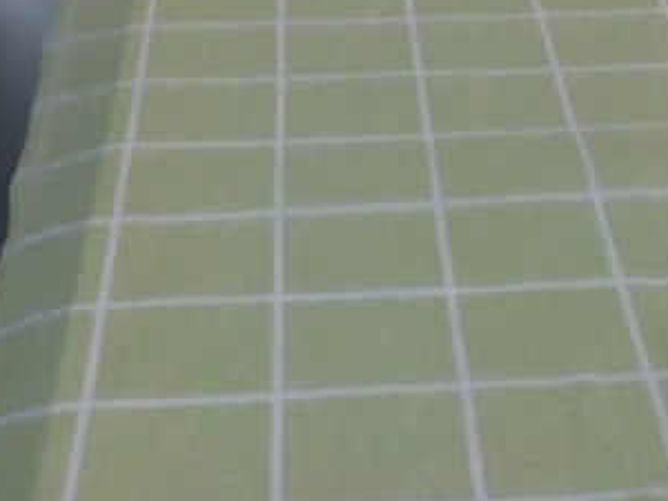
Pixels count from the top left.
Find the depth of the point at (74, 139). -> Looks like 467 mm.
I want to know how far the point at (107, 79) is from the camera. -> Around 497 mm.
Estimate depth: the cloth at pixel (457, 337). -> About 377 mm from the camera.
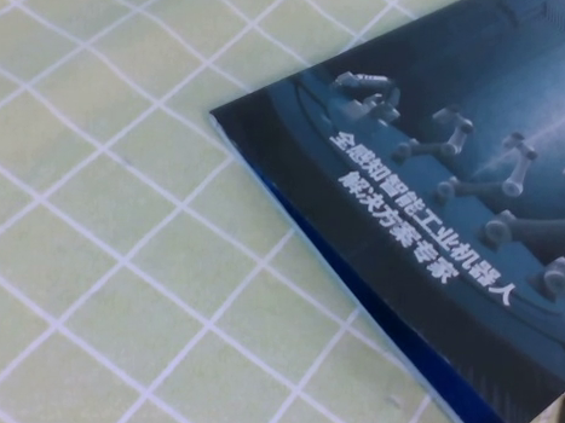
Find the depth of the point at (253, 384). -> Looks like 319 mm.
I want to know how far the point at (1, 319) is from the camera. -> Around 319 mm.
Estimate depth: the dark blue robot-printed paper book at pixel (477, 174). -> About 380 mm from the camera.
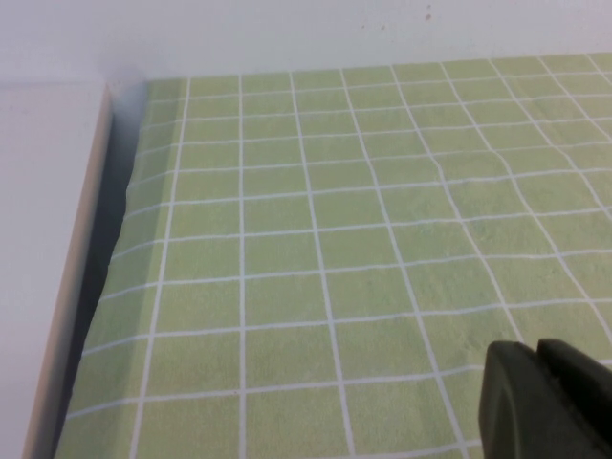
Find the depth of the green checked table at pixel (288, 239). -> Looks like 388 mm.
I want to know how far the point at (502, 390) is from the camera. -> Around 97 mm.
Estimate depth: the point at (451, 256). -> About 373 mm from the camera.
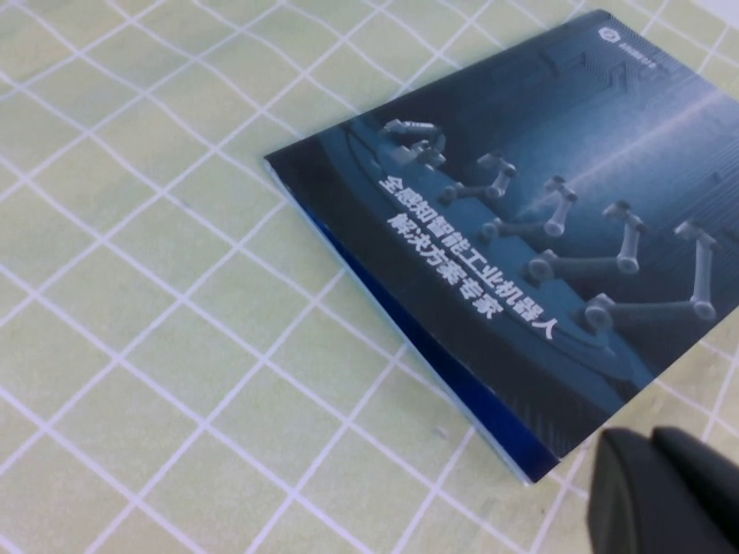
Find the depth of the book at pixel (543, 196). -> Looks like 393 mm.
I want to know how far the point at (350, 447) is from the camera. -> Around 319 mm.
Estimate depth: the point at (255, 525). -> About 297 mm from the camera.
